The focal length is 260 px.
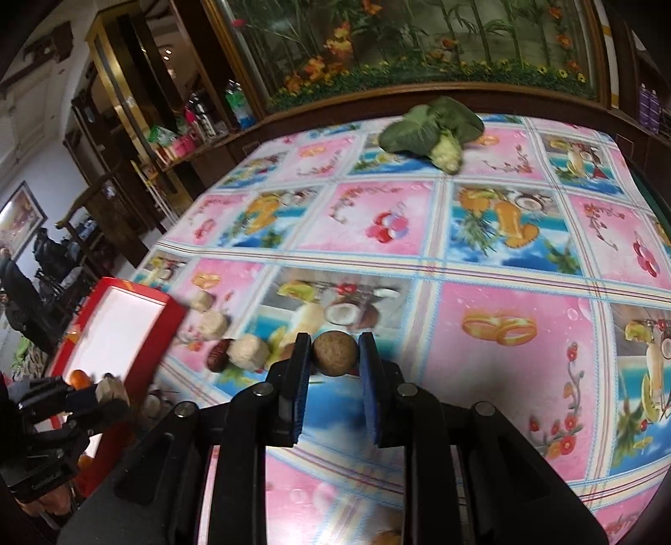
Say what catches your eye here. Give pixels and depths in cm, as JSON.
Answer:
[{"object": "red date", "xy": [217, 355], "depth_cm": 17.7}, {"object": "round brown fruit", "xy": [336, 353], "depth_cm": 10.4}]

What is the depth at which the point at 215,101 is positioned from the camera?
1.17m

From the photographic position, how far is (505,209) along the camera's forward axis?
202 mm

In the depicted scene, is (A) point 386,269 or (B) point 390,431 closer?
(B) point 390,431

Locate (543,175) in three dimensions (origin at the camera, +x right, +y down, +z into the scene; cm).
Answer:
(25.8, -12.4, 21.8)

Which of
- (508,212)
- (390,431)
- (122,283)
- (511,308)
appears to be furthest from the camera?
(122,283)

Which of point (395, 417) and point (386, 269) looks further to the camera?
point (386, 269)

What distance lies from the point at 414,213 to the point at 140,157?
8.276ft

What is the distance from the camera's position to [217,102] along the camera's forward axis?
46.17 inches

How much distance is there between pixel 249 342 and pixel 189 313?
0.389 ft

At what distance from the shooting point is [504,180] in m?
0.23

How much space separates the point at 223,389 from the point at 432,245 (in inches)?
7.91

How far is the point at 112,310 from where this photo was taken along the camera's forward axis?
293mm

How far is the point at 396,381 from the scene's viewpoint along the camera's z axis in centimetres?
8.1

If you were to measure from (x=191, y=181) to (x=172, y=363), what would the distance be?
2.08 meters

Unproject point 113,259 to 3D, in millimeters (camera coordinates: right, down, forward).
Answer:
(-3335, -259, 2875)

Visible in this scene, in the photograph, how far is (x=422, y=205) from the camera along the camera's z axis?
0.788 feet

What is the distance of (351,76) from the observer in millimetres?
938
